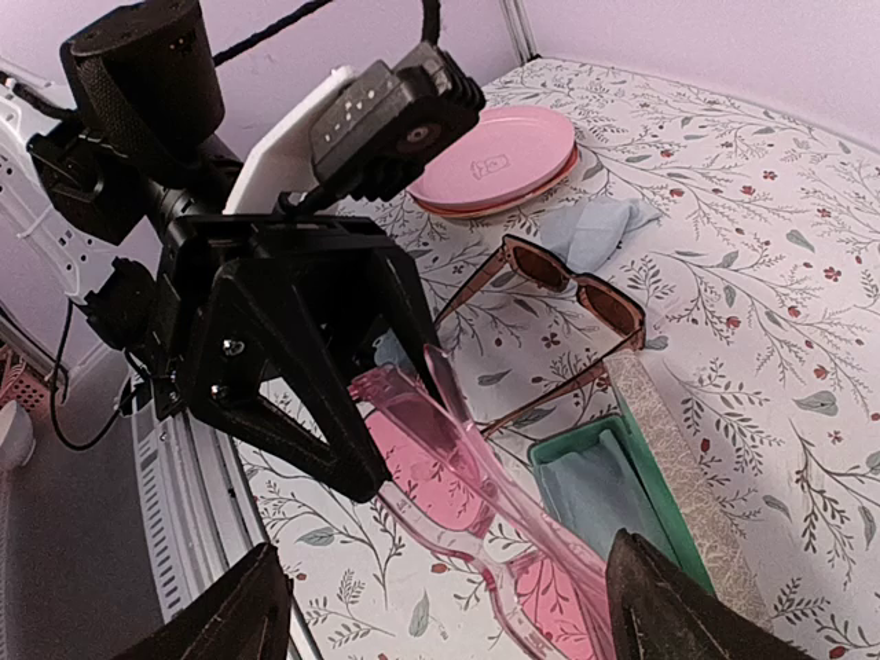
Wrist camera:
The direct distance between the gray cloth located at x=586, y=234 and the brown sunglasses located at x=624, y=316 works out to 11 cm.
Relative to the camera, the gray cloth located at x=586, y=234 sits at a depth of 39 cm.
